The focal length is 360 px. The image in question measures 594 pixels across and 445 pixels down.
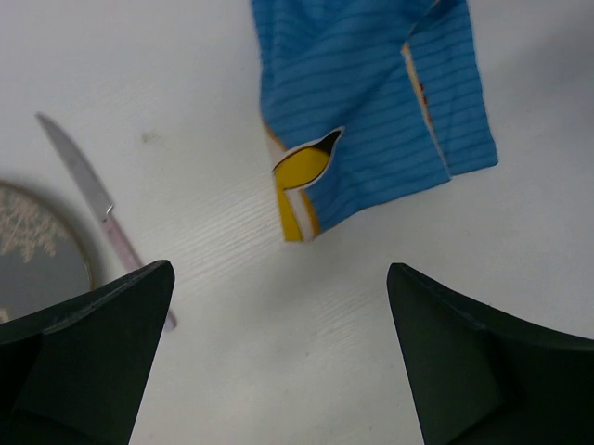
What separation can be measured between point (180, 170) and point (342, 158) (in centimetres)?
14.7

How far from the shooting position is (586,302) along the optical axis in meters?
0.325

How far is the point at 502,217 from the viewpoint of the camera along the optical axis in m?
0.326

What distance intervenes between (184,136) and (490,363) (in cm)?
31.5

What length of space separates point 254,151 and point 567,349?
298 mm

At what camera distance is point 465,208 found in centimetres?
32.7

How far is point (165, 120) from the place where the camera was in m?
0.332

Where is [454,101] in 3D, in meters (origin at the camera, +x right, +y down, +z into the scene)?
(0.145, -0.114, 0.323)

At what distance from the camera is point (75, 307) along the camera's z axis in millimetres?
94

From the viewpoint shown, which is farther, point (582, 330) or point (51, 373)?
point (582, 330)

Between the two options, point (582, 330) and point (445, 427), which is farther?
point (582, 330)

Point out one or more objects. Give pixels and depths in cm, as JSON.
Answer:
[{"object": "plate", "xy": [33, 256], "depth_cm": 32.6}, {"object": "pink-handled knife", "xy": [98, 200], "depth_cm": 33.2}]

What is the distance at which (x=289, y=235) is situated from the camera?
32.1 centimetres

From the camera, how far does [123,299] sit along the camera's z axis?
107 millimetres

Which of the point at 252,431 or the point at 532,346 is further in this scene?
the point at 252,431

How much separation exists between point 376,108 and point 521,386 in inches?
11.51

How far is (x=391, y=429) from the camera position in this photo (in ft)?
1.076

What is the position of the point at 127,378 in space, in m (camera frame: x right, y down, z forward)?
(-0.051, 0.046, 0.110)
